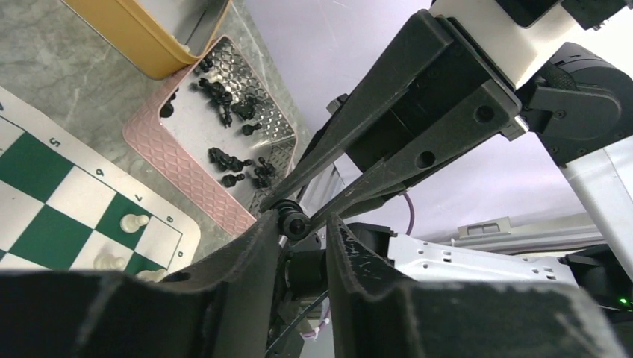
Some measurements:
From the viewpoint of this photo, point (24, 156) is 0.219 metres away.
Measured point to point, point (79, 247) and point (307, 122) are 0.456 metres apart.
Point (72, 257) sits 0.231 metres from the camera.
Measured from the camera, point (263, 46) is 0.543 metres away.
